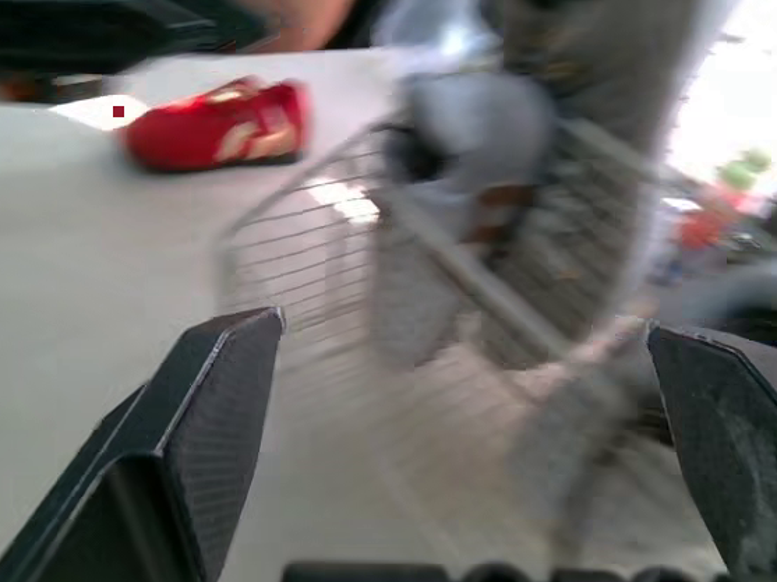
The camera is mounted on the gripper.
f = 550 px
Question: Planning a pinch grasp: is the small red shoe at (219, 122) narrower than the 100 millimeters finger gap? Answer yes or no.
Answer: yes

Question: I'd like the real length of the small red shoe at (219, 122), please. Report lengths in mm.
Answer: 150

